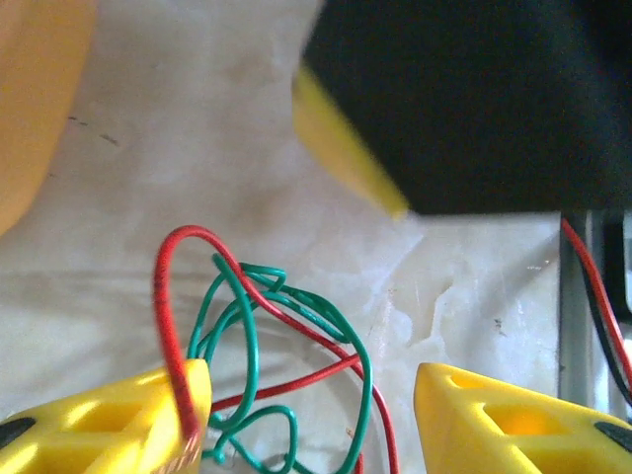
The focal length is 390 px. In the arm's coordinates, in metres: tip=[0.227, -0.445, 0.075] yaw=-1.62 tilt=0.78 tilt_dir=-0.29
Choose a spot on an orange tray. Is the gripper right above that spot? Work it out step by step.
Orange tray: at (30, 99)
Spot straight below the gripper: (275, 373)
Error right in the image ≈ -0.100 m
Error up in the image ≈ 0.099 m
Image right, in the arm's axes = (cos(yaw), sin(yaw)) = (cos(-1.62), sin(-1.62)) = (-0.049, -0.999)
Image up, in the arm's axes = (-sin(yaw), cos(yaw)) = (0.999, -0.049)
Move = error right × image right + error up × image up = -0.100 × (-0.049, -0.999) + 0.099 × (0.999, -0.049) = (0.104, 0.095) m
Goal = tip + move = (0.227, -0.445) + (0.104, 0.095) = (0.331, -0.350) m
Distance to move = √(0.104² + 0.095²) = 0.141 m
Lined up (within 0.02 m)? 0.141 ≥ 0.02, so no
